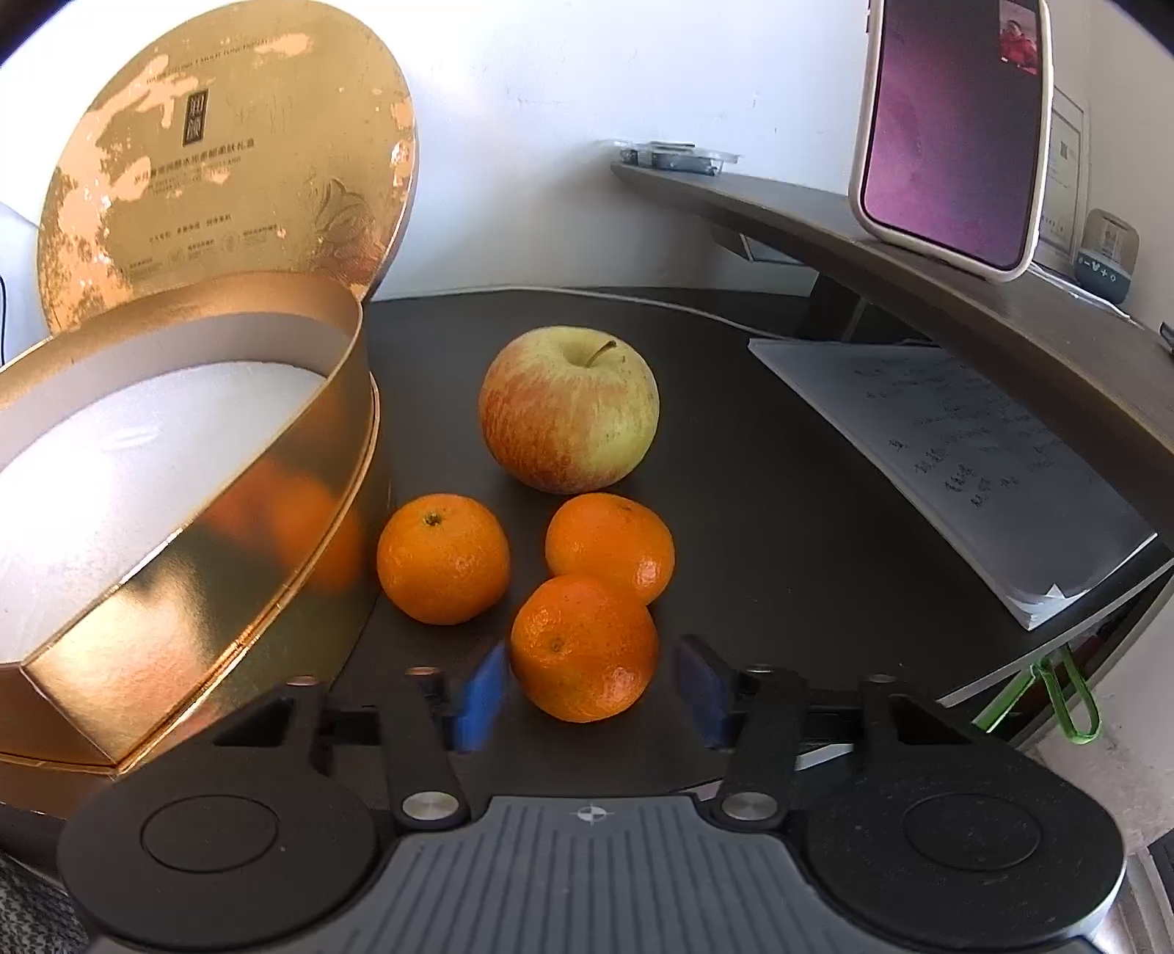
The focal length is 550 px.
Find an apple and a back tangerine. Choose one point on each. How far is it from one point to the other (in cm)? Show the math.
Apple: pixel (569, 408), depth ≈ 20.1 cm
Back tangerine: pixel (608, 547), depth ≈ 17.4 cm
Offset in the image plane ≈ 5.2 cm
Depth offset = 20.1 − 17.4 = 2.7 cm
Total distance = √(offset in the image plane² + depth offset²) = √(5.2² + 2.7²) = 5.9 cm
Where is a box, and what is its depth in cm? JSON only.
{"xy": [219, 587], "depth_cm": 10.9}
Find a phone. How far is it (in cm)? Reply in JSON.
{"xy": [954, 124], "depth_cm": 13.8}
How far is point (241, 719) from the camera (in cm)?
7.1
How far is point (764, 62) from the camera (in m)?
0.377
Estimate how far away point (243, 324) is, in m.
0.291
